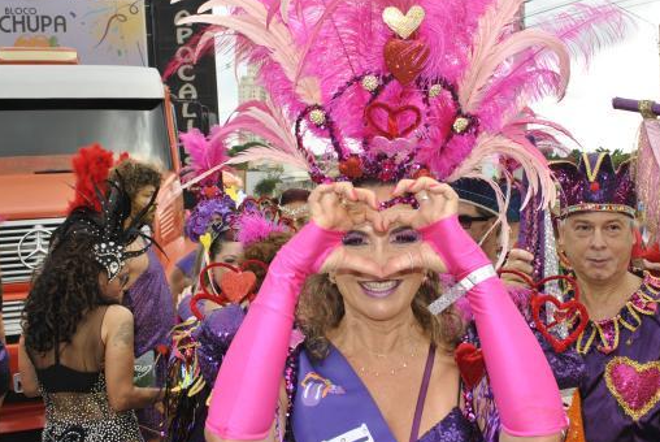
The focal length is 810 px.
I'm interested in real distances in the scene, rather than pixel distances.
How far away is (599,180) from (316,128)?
1408 millimetres

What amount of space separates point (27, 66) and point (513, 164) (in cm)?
553

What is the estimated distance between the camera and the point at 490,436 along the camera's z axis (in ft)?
7.10

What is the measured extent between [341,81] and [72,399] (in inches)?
76.4

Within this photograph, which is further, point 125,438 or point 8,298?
point 8,298

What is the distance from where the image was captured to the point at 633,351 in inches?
118

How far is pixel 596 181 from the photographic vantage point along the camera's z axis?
125 inches

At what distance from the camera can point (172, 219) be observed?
6.64m

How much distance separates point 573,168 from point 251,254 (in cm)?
147

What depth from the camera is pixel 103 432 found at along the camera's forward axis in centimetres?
345

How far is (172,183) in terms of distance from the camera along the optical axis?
2746 mm

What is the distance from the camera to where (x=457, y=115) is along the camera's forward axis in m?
2.25

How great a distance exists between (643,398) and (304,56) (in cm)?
175

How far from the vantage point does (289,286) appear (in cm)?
206

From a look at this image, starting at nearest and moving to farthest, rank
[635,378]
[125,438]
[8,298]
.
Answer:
[635,378] < [125,438] < [8,298]

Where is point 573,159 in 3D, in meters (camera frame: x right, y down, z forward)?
(1.01, -0.25, 3.33)

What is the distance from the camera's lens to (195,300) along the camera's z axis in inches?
138

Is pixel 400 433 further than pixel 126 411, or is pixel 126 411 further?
pixel 126 411

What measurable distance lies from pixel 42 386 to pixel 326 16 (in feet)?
7.09

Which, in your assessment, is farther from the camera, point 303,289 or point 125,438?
point 125,438

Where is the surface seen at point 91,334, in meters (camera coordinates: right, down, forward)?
(-0.98, 0.47, 3.42)

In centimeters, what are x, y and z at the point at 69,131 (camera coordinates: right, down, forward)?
(-223, -76, 704)

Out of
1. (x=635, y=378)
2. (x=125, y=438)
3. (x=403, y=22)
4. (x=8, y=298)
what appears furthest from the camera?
(x=8, y=298)
